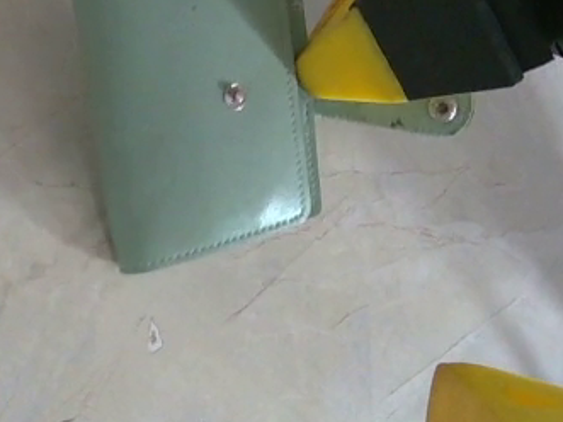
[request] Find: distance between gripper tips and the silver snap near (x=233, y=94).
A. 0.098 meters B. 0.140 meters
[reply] B.
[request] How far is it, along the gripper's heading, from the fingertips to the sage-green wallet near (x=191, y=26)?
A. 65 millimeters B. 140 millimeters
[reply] B.
